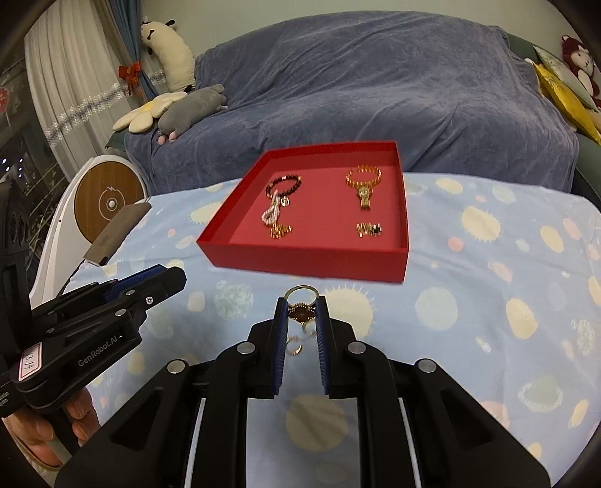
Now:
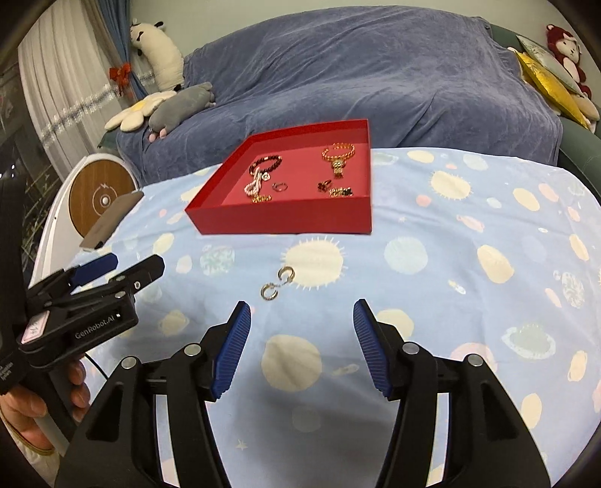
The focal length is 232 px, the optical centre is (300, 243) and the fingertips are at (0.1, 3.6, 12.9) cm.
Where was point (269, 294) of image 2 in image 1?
[293, 349]
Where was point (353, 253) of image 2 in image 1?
[384, 306]
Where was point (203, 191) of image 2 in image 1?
[216, 219]
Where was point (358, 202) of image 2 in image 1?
[394, 255]
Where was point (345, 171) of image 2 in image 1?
[372, 201]
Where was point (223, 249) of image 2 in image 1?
[240, 290]
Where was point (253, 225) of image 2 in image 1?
[274, 266]
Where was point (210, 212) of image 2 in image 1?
[224, 247]
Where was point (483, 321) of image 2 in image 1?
[504, 378]
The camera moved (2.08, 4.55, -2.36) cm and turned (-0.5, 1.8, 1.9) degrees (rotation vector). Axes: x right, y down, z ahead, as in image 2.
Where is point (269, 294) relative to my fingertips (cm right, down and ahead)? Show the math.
In image 1: (293, 349)
Lens distortion: too large to triangulate
Depth ≈ 22.3 cm
Right of the camera = (x − centre x) × depth / focal length = (269 − 300) × 22.3 / 232 = -3.0 cm
Down from the camera = (y − centre y) × depth / focal length = (294 − 243) × 22.3 / 232 = 4.9 cm
From the fingertips = (right, down, depth) − fingertips = (-3.0, 4.9, 22.3) − (0.1, 3.6, 12.9) = (-3.1, 1.3, 9.4) cm
Between the fingers? no
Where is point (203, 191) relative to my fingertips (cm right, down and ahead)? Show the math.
In image 1: (216, 219)
Lens distortion: too large to triangulate
Depth ≈ 32.0 cm
Right of the camera ≈ -14.6 cm
Down from the camera ≈ -7.9 cm
From the fingertips = (right, down, depth) − fingertips = (-14.6, -7.9, 32.0) − (0.1, 3.6, 12.9) = (-14.7, -11.5, 19.1) cm
Between the fingers? no
